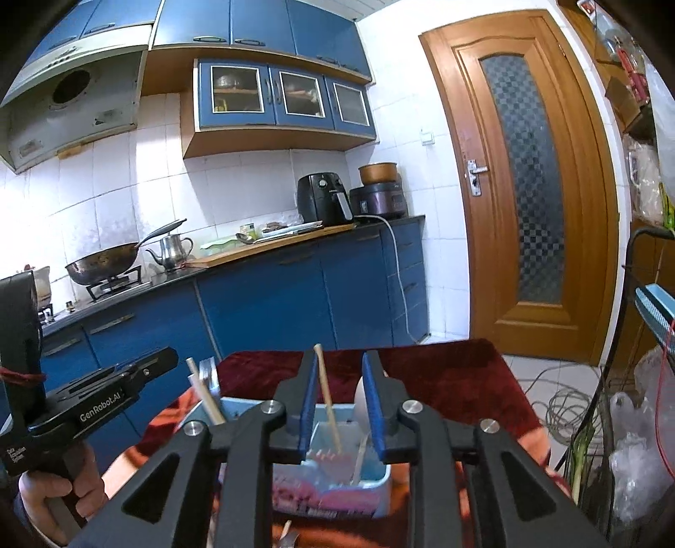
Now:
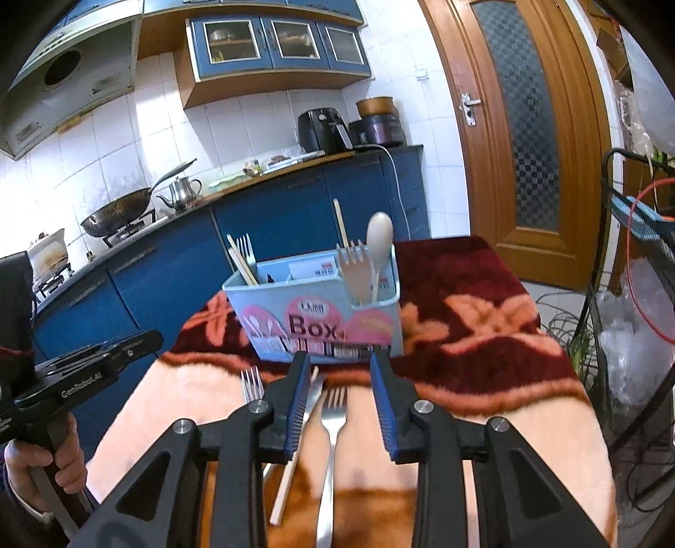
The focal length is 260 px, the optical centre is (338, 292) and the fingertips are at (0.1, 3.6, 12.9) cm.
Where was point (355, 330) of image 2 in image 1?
[333, 500]
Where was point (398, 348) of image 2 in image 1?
[384, 510]
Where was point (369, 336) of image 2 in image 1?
[349, 504]
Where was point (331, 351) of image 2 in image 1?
[305, 510]
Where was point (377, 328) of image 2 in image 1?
[360, 500]
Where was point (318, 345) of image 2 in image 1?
[290, 503]
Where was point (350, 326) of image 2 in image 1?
[327, 497]
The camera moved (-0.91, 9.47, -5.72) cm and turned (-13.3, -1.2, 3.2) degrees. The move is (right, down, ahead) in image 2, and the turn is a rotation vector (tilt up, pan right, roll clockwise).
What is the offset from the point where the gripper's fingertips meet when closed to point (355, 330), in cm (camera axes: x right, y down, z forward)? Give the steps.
Match in image 1: (333, 500)
Lens distortion: too large to triangulate
Depth ≈ 26.0 cm
Right of the camera = (x − centre x) × depth / focal length = (355 − 338) × 26.0 / 260 = 1.7 cm
Down from the camera = (y − centre y) × depth / focal length = (330 − 292) × 26.0 / 260 = 3.8 cm
From the fingertips = (right, down, depth) − fingertips = (1.7, 3.8, 26.0) − (0.1, 3.6, 12.9) = (1.6, 0.2, 13.1) cm
If I closed now, would that point be between the fingertips? no
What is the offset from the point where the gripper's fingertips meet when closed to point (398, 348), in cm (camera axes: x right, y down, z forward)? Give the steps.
Match in image 1: (384, 510)
Lens distortion: too large to triangulate
Depth ≈ 27.4 cm
Right of the camera ≈ 6.6 cm
Down from the camera ≈ 6.1 cm
From the fingertips = (right, down, depth) − fingertips = (6.6, 6.1, 27.4) − (0.1, 3.6, 12.9) = (6.5, 2.5, 14.5) cm
If I closed now, would that point be between the fingertips? no
